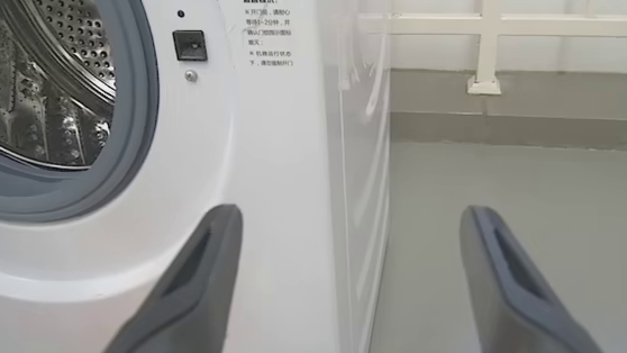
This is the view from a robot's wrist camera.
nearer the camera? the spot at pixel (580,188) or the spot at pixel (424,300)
The spot at pixel (424,300)

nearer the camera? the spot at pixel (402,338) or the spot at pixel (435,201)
The spot at pixel (402,338)

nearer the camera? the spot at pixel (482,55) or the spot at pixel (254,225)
The spot at pixel (254,225)

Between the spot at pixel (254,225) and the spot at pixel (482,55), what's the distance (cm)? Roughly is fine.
76 centimeters

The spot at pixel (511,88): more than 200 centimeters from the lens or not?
No

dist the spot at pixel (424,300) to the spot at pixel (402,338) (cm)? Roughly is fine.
7 centimeters

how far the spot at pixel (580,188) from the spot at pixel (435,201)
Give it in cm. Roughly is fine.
24 centimeters

